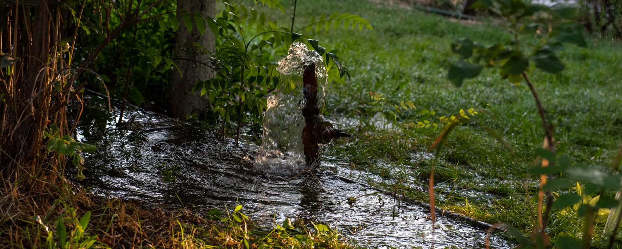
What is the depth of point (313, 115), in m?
5.259
